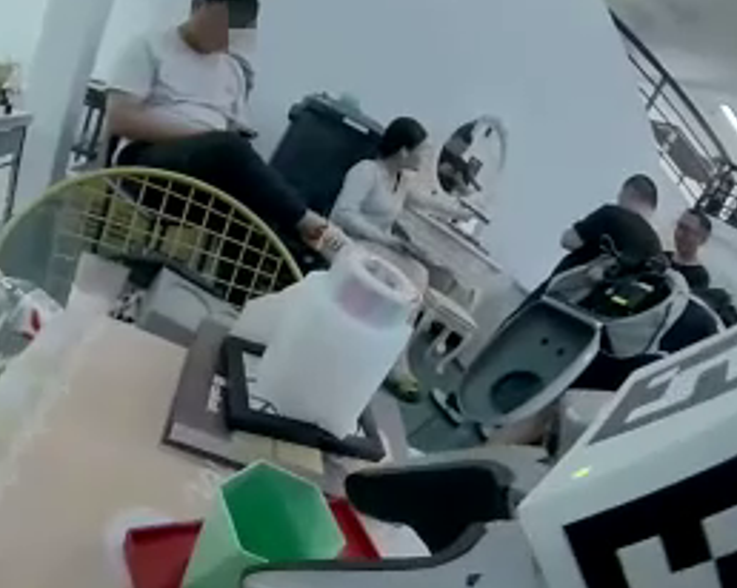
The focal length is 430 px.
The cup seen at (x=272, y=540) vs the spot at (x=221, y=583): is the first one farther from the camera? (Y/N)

Y

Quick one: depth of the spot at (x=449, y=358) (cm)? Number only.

296.9

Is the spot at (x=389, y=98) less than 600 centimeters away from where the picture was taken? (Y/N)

Y

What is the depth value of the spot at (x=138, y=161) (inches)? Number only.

52.4

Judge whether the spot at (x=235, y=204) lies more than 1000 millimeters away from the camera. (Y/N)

N

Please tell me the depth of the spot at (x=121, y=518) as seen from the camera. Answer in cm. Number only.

21.5

